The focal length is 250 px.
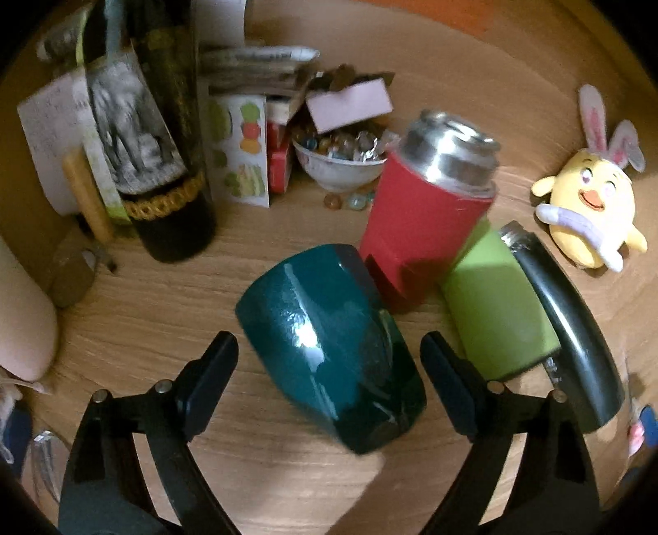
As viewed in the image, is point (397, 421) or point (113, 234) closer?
point (397, 421)

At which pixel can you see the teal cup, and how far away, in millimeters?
[329, 341], 91 millimeters

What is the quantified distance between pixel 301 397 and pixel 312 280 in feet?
0.158

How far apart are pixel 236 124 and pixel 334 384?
188 mm

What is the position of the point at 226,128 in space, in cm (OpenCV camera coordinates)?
(-8.1, -10.9, 16.6)

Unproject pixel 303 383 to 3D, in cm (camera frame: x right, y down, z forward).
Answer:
(-1.0, 4.6, 9.1)

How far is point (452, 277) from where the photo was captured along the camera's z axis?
0.528ft

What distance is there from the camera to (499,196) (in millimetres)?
319

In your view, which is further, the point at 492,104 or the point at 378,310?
the point at 492,104

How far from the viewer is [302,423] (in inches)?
4.89

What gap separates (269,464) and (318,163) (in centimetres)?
23.0

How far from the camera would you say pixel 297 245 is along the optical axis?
0.206m

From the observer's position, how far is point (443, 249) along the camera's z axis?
12.3 cm

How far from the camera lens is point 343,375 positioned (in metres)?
0.088

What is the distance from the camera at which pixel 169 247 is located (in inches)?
6.44

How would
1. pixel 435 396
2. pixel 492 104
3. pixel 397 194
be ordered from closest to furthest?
1. pixel 397 194
2. pixel 435 396
3. pixel 492 104

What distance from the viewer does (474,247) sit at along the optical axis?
15.0cm

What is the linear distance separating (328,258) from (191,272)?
127mm
